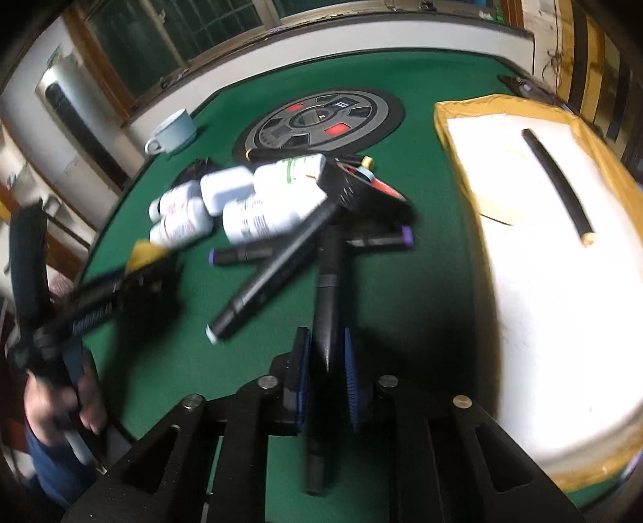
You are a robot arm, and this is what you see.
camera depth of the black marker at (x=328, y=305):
123 mm
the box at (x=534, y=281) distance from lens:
110 mm
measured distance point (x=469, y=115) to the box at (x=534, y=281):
170 mm
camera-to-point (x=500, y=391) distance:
92 mm
